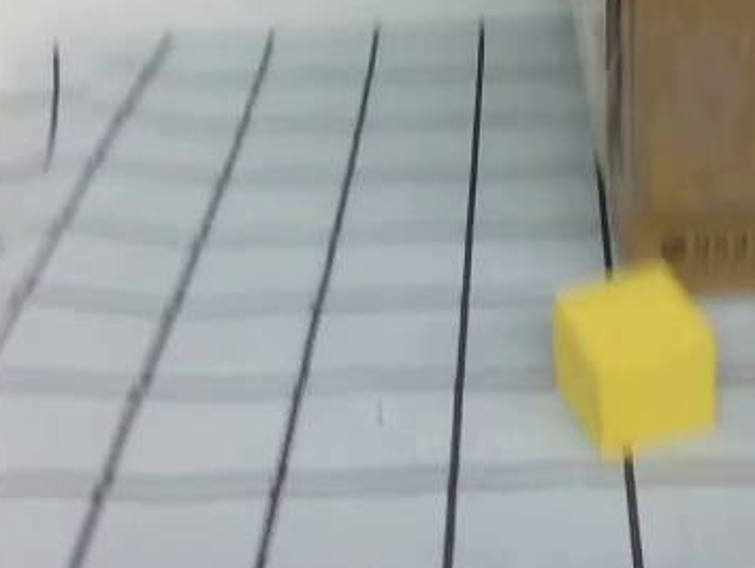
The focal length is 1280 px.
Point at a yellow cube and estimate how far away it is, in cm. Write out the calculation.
Location: (634, 349)
Edges: (611, 281), (658, 438)
Span in pixels = √((658 - 611)² + (438 - 281)²) = 164 px
Physical span ≈ 4.6 cm
Distance from the camera = focal length · physical span / span in pixels = 1280 · 4.6 / 164 = 35.9 cm
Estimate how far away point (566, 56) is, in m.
0.592
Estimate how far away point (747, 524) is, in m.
0.346
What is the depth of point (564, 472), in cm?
36.6
